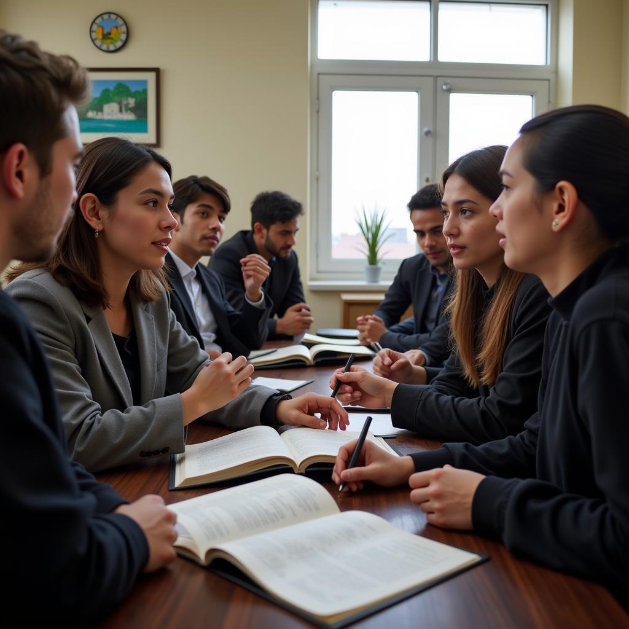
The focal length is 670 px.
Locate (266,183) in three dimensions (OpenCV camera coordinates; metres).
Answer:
(-0.34, -0.95, 4.82)

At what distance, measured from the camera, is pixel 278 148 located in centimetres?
482

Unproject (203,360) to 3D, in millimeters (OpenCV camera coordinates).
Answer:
(-294, 122, 1759)

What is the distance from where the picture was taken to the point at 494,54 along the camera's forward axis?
5.16 meters

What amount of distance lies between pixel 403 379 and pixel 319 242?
10.7 feet

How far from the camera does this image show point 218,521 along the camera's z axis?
90 cm

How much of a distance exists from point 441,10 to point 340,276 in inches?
85.4

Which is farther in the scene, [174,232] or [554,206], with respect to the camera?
[174,232]

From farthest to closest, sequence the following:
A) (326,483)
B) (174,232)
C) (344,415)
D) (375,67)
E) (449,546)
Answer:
(375,67), (174,232), (344,415), (326,483), (449,546)

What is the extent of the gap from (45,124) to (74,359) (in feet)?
2.04

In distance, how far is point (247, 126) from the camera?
15.7 feet

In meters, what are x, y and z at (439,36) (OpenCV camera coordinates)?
(0.96, -2.13, 5.10)

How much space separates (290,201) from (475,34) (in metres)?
2.40

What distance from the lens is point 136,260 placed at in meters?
1.58

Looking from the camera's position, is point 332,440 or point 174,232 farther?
point 174,232

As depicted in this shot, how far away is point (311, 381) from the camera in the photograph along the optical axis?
6.91ft

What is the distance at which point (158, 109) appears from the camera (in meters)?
4.72

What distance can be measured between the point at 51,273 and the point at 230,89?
369 cm

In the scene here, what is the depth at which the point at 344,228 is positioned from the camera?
5277mm

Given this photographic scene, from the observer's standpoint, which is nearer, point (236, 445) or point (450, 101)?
point (236, 445)

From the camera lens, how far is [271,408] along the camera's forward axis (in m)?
1.52

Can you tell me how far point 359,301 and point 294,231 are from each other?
0.95 m

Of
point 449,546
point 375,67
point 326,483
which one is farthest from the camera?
point 375,67
